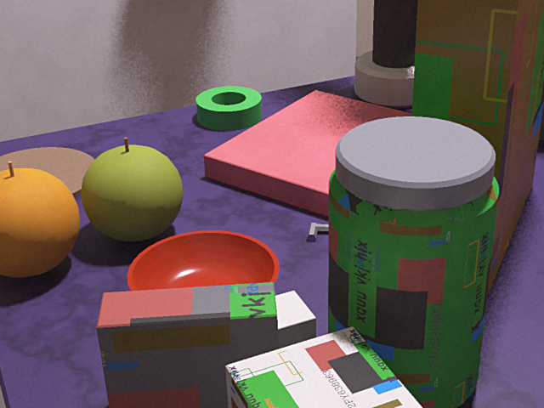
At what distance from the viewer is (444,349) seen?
0.430 m

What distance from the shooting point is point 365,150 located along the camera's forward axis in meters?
0.416

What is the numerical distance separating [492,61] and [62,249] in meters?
0.295

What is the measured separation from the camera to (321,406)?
0.367 m

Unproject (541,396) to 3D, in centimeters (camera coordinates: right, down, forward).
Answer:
(14.7, 10.5, 46.9)

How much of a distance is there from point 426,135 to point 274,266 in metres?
0.158

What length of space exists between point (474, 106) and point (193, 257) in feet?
0.698

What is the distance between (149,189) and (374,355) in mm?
244

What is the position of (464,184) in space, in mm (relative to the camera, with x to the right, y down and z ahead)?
(87, -9, 390)

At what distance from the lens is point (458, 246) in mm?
401

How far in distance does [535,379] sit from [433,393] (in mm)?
76

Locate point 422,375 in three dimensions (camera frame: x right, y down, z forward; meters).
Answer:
(0.075, 0.086, 0.435)

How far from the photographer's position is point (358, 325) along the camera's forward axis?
17.06 inches

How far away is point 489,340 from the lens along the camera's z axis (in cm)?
51.3

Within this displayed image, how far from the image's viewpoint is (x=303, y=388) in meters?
0.378

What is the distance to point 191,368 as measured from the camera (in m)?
0.439

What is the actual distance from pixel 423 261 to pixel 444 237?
0.015 metres

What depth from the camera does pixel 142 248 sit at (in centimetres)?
61.5
